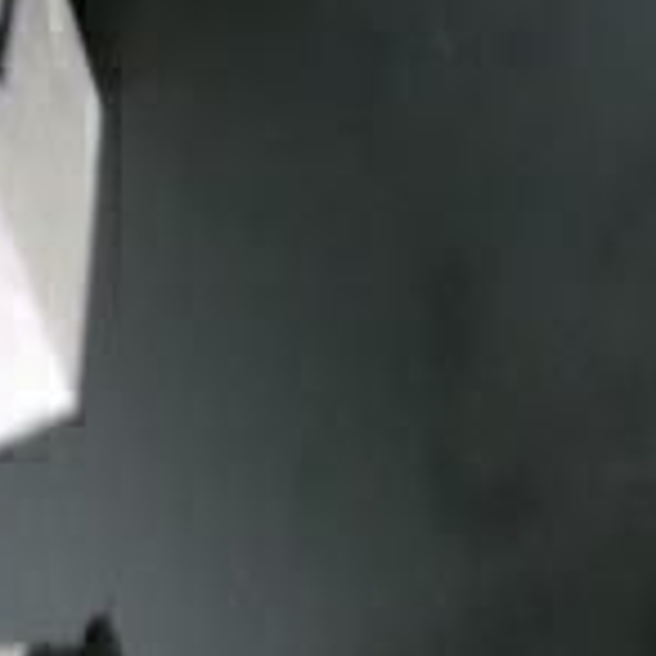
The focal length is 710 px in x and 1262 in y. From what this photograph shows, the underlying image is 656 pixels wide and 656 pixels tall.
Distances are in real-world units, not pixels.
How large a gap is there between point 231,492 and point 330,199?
0.151 feet

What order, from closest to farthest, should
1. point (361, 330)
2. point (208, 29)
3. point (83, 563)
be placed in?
point (208, 29) → point (361, 330) → point (83, 563)

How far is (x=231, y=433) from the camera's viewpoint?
15.0 cm

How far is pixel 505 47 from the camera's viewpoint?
12.2cm

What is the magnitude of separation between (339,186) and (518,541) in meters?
0.07

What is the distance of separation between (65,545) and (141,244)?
0.159ft

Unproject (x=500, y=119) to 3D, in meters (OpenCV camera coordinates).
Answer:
(0.031, -0.021, 0.126)

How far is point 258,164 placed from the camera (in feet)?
0.42

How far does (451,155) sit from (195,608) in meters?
0.09

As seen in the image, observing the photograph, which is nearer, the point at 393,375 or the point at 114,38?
the point at 114,38

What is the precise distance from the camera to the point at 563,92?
0.408 ft

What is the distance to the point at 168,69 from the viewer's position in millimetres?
123

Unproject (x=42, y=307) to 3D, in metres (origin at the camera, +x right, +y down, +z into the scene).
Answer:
(-0.038, -0.002, 0.098)

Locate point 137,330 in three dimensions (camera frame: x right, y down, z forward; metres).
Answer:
(-0.037, 0.000, 0.141)

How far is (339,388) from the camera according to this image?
14.6cm

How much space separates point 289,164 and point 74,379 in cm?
4.4

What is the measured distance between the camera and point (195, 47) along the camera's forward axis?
0.400 feet

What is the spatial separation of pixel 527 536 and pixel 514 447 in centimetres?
1.6

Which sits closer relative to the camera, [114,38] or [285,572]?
[114,38]

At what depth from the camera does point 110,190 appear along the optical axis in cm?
13.1

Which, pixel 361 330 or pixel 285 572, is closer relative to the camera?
pixel 361 330

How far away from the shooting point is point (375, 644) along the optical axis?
0.17 metres

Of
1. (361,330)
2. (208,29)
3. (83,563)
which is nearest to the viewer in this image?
(208,29)
